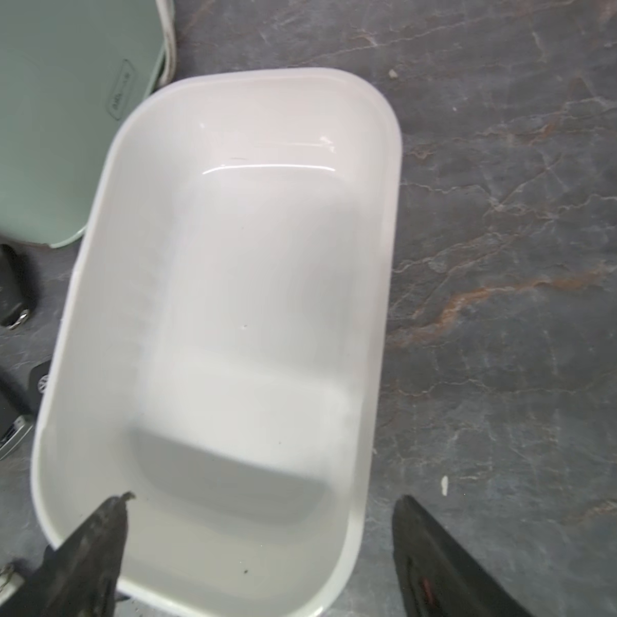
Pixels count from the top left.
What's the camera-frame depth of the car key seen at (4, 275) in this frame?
10.9 in
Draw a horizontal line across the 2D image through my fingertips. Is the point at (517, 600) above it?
no
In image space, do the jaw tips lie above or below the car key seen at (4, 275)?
below
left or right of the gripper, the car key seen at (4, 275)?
left
